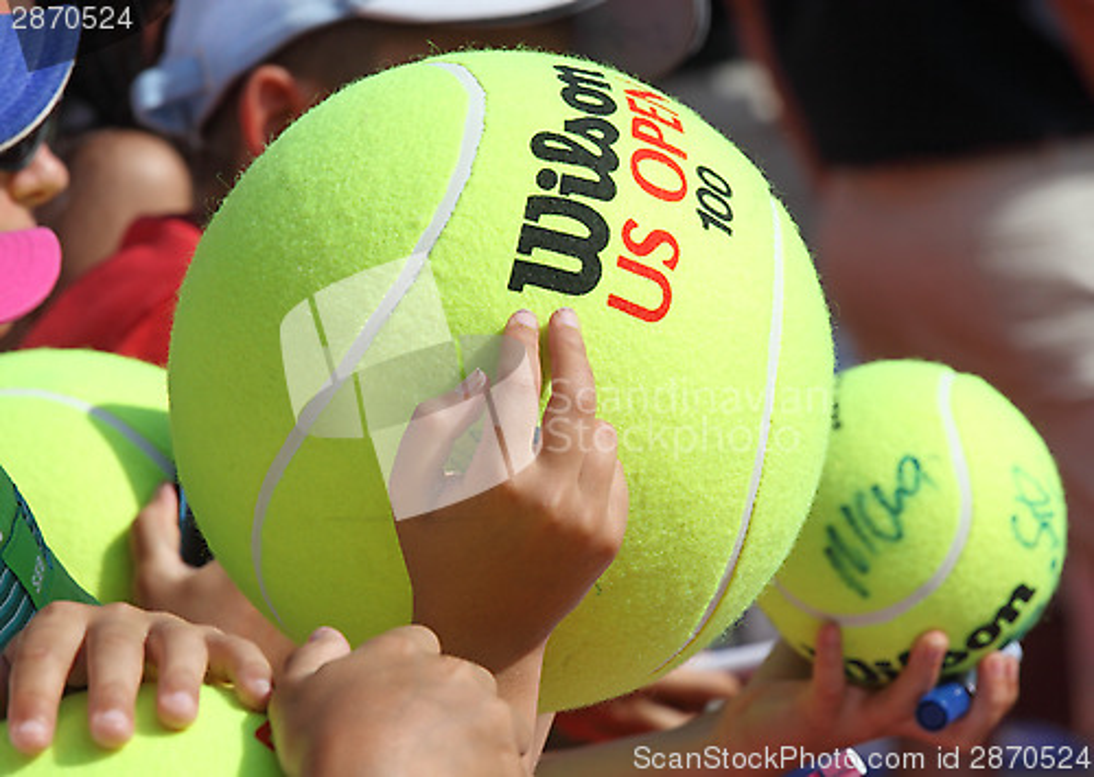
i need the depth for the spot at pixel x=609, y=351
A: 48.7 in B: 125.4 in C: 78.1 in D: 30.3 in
D
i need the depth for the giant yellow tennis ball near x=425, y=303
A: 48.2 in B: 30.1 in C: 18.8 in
B
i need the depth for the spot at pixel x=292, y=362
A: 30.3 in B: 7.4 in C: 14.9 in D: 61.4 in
A
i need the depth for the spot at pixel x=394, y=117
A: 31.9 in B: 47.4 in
A
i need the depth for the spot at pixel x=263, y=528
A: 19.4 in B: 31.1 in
B
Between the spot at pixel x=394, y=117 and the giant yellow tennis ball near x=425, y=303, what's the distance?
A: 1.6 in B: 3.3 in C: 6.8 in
B
